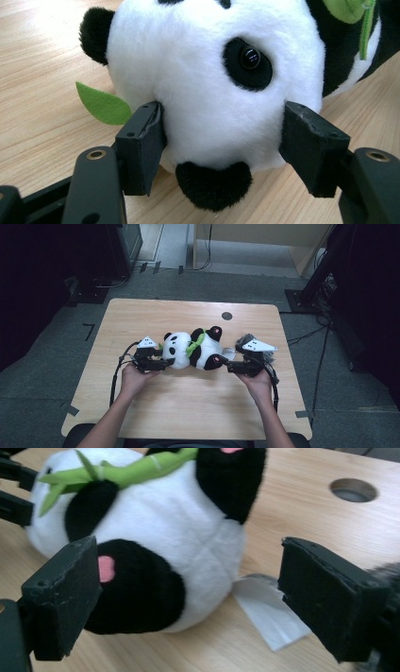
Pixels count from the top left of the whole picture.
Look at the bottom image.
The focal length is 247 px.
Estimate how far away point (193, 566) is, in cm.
16.0
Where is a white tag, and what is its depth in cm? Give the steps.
Pixel: (270, 618)
Edge pixels: (246, 575), (292, 643)
Size in the image = sqrt((292 - 246)**2 + (643 - 575)**2) = 82 px
Actual size ~ 6.1 cm
Depth = focal length * actual size / size in the image = 247 * 6.1 / 82 = 18.4 cm
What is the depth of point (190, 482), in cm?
16.7
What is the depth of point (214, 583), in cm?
17.1
